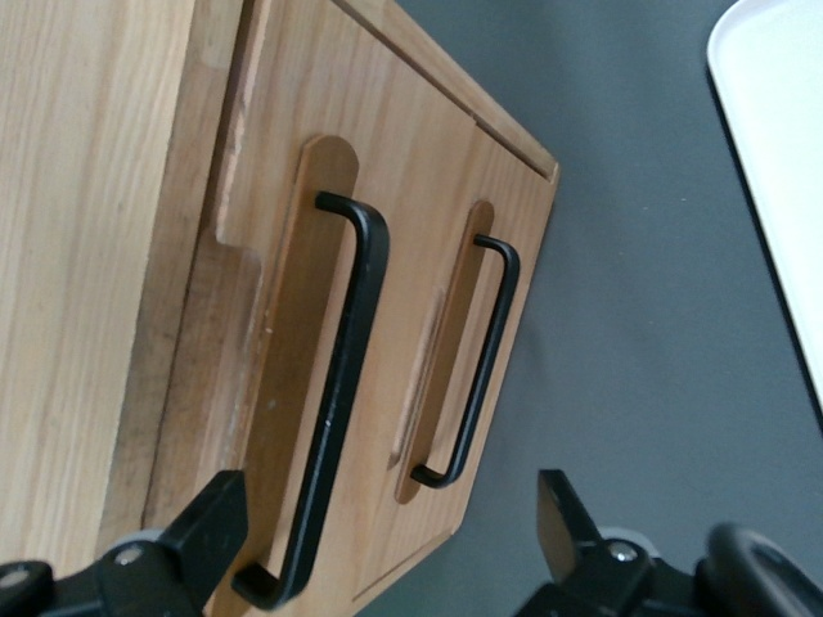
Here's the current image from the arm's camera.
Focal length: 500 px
- To get my fingers lined up with the handle near 264,590, which way and how far do I move sideways?
- 5.4 centimeters to the left
- would 9.7 centimeters of forward travel leave the gripper short of the handle near 264,590
- no
